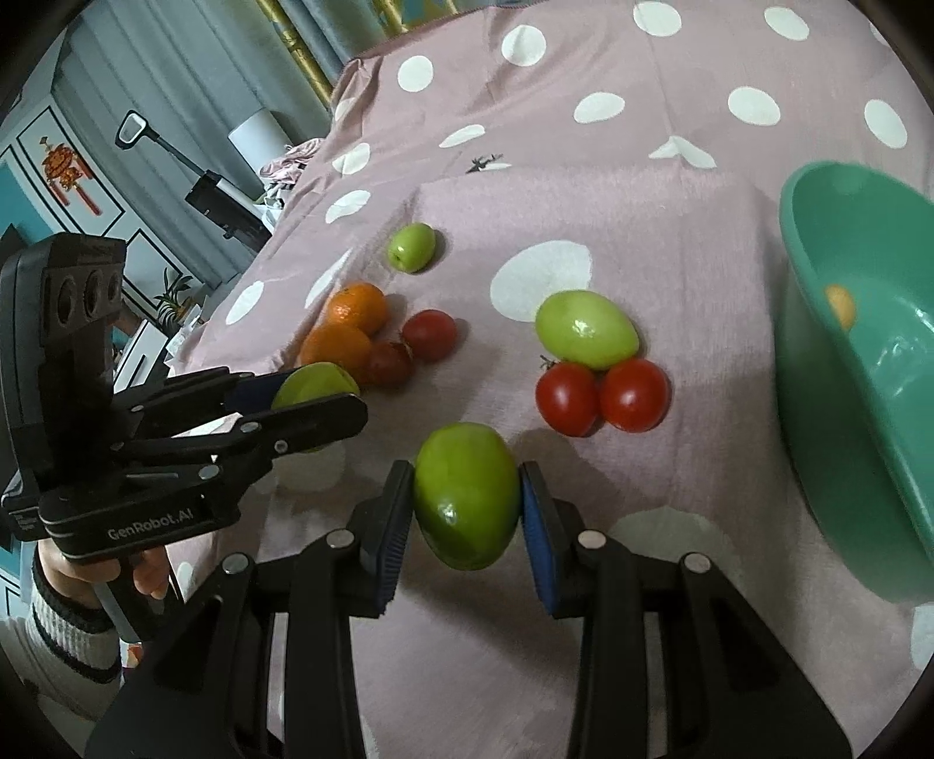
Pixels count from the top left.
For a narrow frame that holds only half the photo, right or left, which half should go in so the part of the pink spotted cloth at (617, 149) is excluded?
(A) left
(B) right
(A) left
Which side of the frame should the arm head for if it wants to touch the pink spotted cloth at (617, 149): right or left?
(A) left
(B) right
(B) right
